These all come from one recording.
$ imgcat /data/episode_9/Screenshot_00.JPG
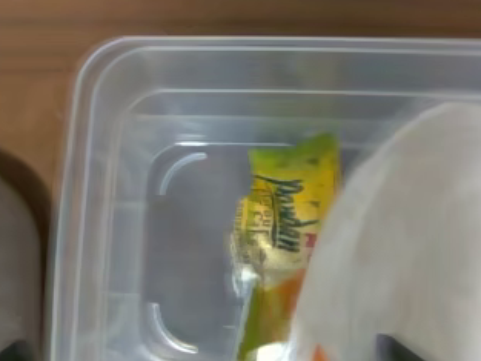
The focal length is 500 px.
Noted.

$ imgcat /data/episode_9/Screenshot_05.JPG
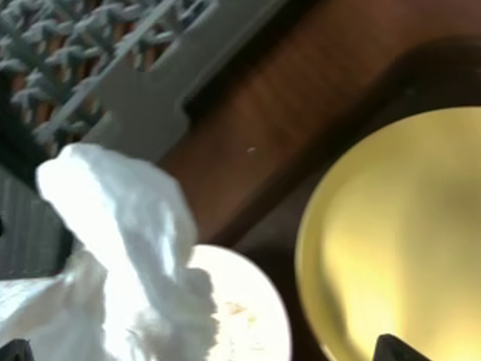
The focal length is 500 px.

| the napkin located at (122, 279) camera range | 10 cm |
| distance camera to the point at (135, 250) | 10 cm |
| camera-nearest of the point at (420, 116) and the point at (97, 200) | The point at (97, 200) |
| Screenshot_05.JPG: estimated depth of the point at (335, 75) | 38 cm |
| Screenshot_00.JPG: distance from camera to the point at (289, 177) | 24 cm |
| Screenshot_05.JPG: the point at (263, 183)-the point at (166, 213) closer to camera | The point at (166, 213) |
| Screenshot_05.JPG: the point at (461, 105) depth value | 33 cm |
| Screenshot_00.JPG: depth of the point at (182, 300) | 25 cm |
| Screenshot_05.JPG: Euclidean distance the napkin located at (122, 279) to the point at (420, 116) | 27 cm |
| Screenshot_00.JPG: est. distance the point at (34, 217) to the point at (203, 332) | 11 cm |
